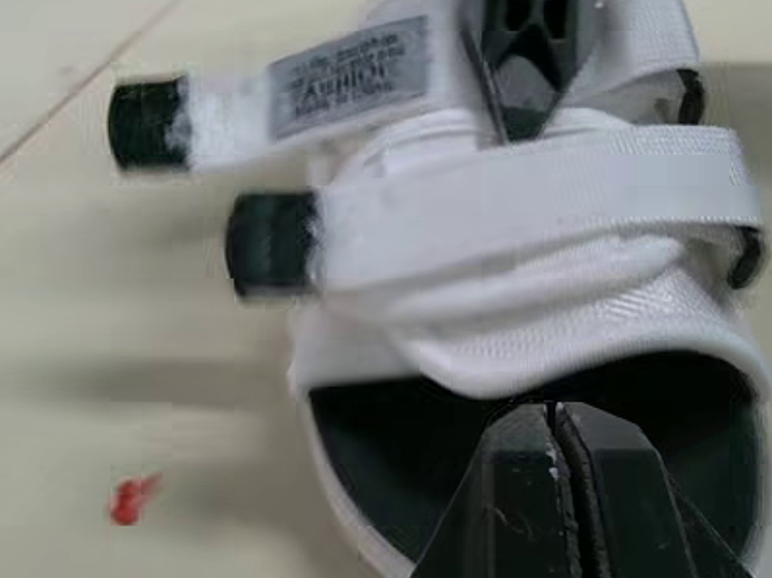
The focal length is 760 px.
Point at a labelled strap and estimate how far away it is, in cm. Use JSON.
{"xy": [509, 202], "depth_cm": 11.8}
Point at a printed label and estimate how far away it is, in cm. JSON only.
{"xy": [372, 70], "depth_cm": 14.0}
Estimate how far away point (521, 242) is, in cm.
11.5
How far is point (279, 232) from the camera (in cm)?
12.6
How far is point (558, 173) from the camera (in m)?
0.119
